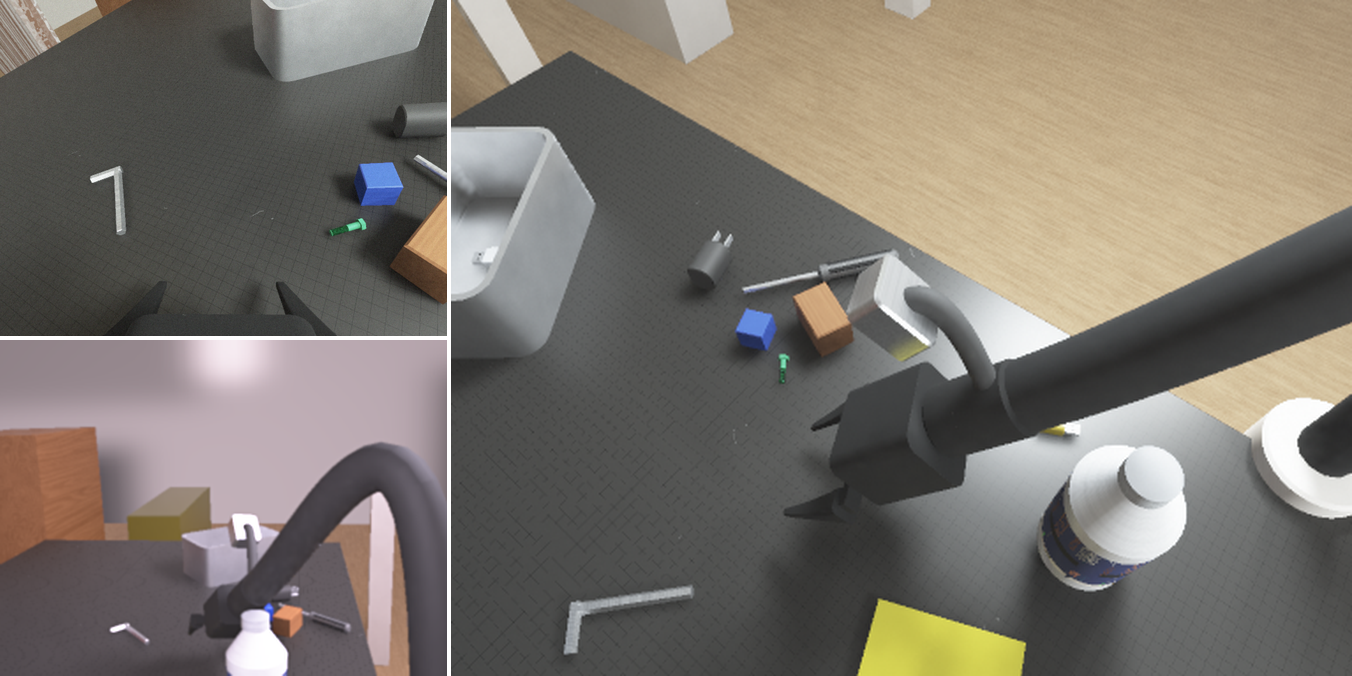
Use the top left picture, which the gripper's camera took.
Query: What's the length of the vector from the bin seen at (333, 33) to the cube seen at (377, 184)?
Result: approximately 20.3 centimetres
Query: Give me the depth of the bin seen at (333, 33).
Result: approximately 30.9 centimetres
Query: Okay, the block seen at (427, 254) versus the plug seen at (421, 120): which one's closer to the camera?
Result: the block
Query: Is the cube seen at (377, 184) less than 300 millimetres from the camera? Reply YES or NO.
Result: YES
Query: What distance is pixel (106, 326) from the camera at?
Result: approximately 18.4 centimetres
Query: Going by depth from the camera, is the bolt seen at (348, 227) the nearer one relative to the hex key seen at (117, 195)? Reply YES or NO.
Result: YES
